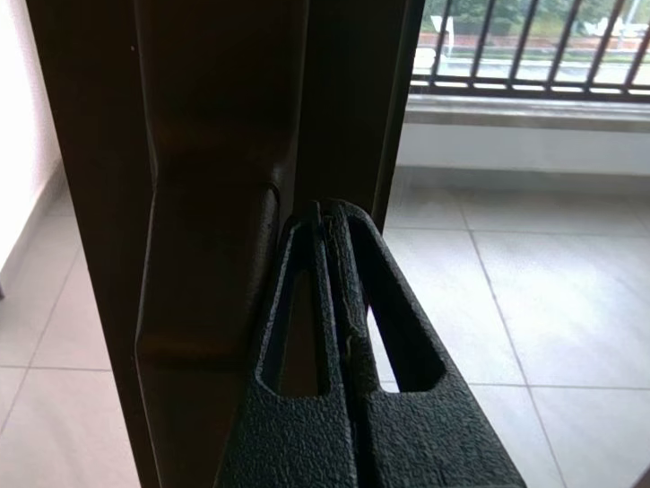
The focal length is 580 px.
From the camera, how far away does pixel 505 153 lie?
1989mm

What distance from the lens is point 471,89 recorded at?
1939 millimetres

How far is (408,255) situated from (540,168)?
2.097 feet

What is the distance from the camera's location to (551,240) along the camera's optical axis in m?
1.851

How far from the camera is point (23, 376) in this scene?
1291 millimetres

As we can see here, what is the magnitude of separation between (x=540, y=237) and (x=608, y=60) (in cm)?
64.9

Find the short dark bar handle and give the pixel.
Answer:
(211, 274)

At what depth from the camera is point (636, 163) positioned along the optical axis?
2.068 m

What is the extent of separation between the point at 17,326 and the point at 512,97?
1665mm

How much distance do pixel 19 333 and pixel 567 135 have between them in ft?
5.790

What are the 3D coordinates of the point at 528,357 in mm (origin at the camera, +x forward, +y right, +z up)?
(1516, 514, -289)

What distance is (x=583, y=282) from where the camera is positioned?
1736mm

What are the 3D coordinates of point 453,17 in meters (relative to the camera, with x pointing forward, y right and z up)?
(1.810, 0.392, 0.700)

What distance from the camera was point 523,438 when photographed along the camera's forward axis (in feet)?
4.389

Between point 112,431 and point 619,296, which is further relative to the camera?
point 619,296

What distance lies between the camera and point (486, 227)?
1.866m

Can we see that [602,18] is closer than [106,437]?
No
